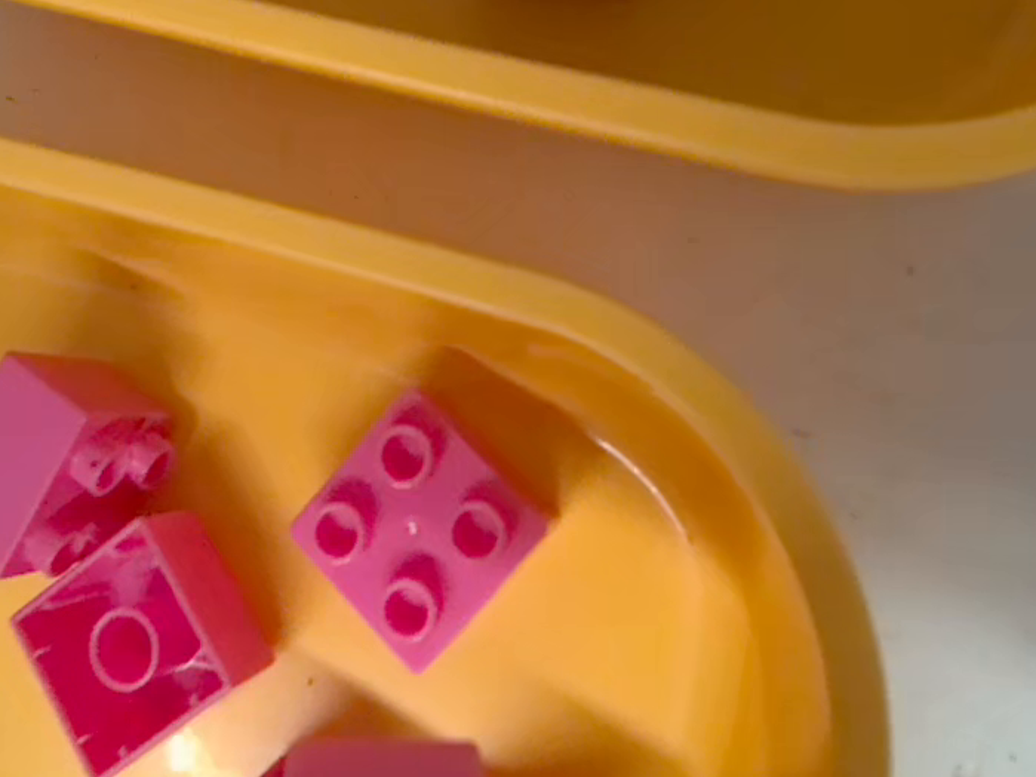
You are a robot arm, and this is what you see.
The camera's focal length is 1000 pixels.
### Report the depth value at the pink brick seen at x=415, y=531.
16.1 centimetres

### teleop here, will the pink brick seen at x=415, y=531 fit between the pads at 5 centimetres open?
yes

